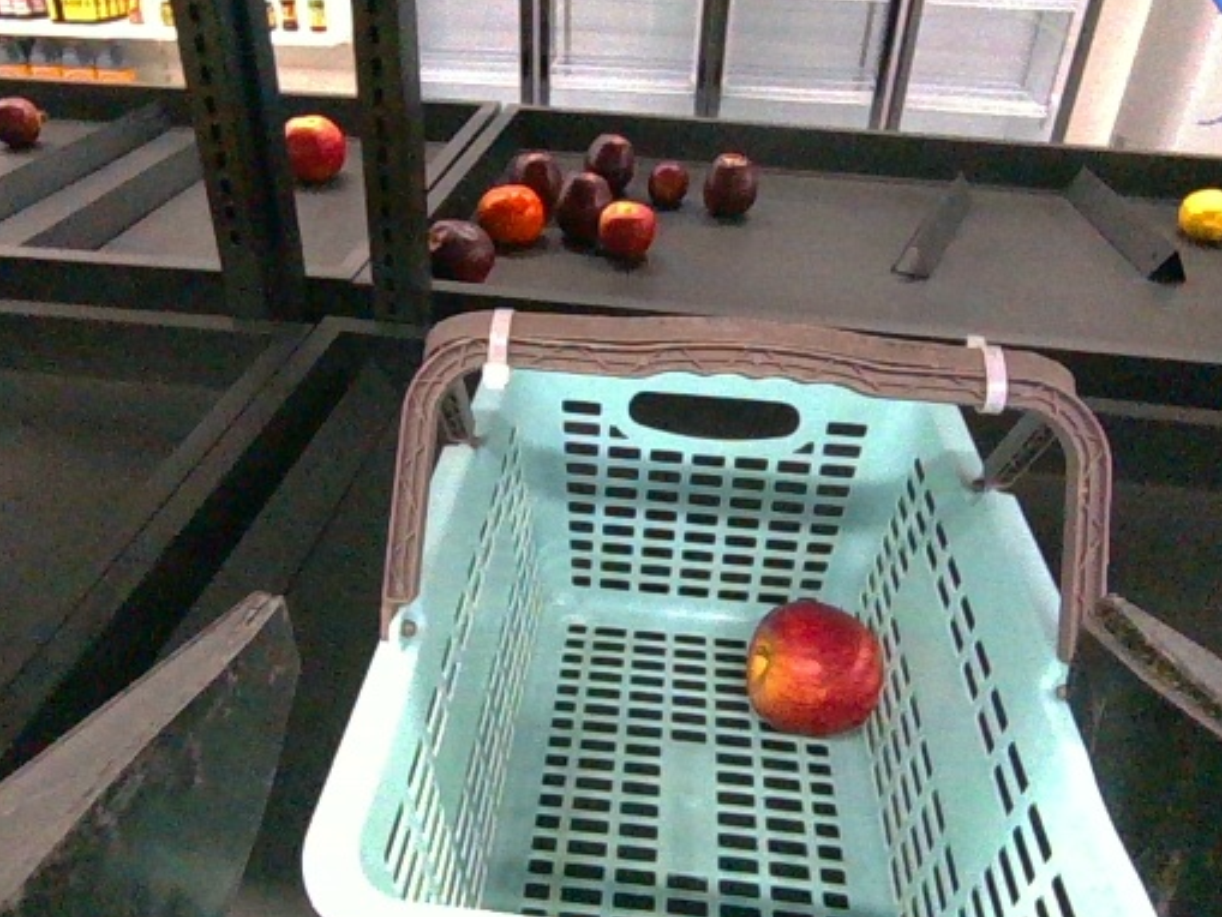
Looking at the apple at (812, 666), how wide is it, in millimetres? about 80 millimetres
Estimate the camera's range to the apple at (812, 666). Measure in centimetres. about 54.9 centimetres
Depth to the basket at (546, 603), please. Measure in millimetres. about 658 millimetres
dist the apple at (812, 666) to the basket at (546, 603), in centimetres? about 19.2 centimetres
